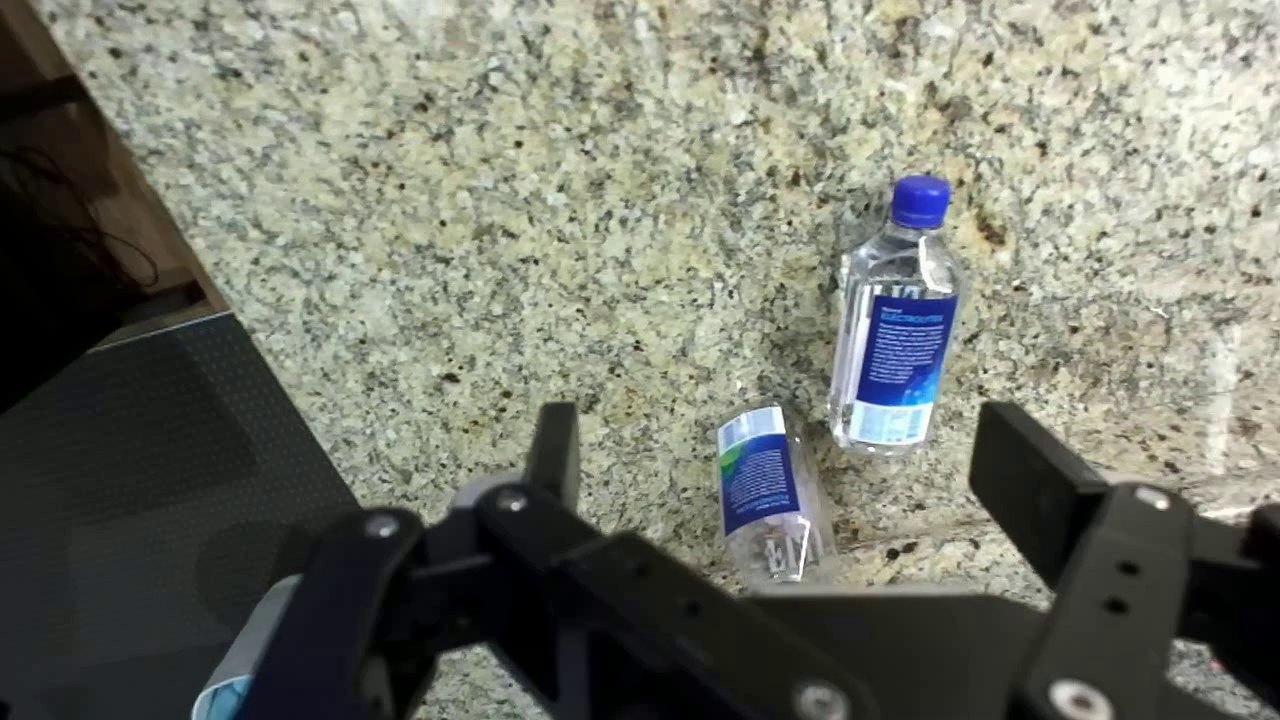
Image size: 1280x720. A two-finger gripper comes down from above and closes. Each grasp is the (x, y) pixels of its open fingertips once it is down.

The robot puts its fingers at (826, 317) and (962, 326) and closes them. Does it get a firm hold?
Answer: Yes

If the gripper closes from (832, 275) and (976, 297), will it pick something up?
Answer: Yes

